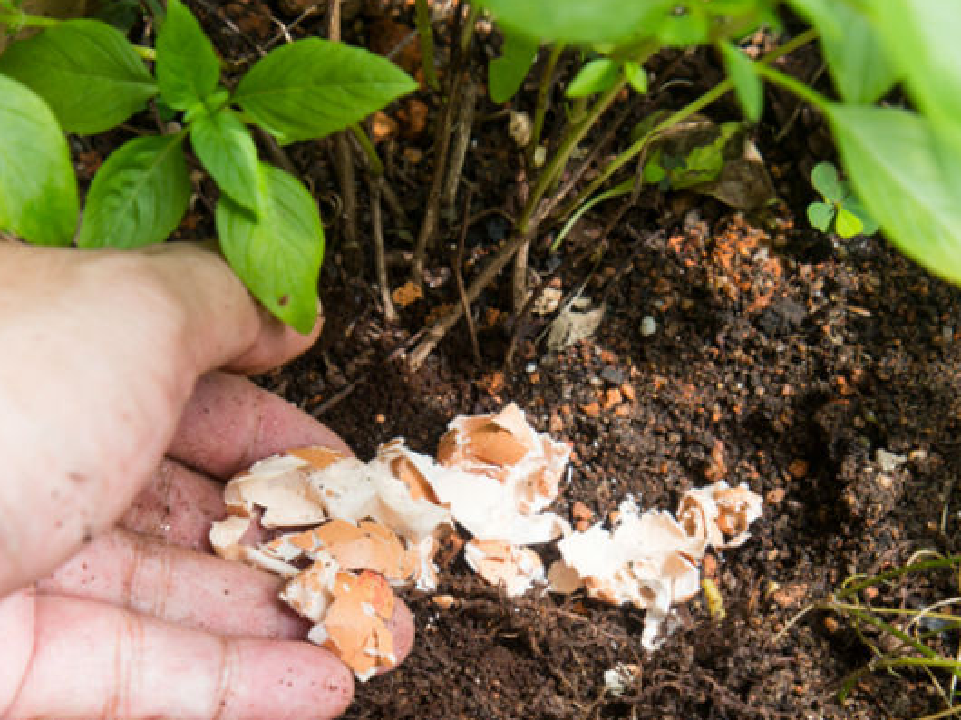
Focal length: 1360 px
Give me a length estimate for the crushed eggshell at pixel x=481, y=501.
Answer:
About 0.092 metres, I think.
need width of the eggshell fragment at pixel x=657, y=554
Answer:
Looks like 0.024 metres.
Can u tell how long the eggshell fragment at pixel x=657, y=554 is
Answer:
About 0.039 metres.
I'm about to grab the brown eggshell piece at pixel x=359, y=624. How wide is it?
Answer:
My estimate is 0.013 metres.
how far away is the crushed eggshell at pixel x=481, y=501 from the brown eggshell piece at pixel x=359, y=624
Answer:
Somewhere around 0.031 metres.
